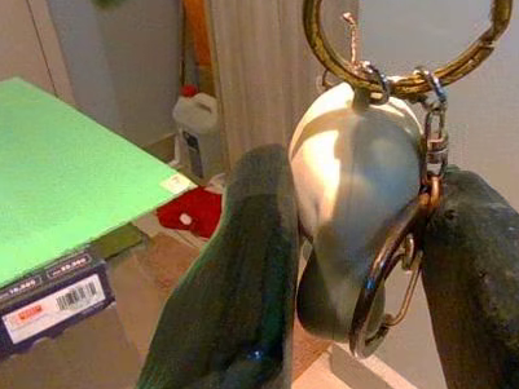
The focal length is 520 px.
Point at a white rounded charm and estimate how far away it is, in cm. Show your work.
Pixel: (352, 150)
Endpoints: (354, 93), (354, 304)
Size in the image = 304 - 93 = 211 px
True size ≈ 3.4 cm
Distance from the camera = focal length × true size / size in the image = 520 × 3.4 / 211 = 8.4 cm
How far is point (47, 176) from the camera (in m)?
0.550
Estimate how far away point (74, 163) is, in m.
0.570
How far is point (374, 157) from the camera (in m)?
0.084
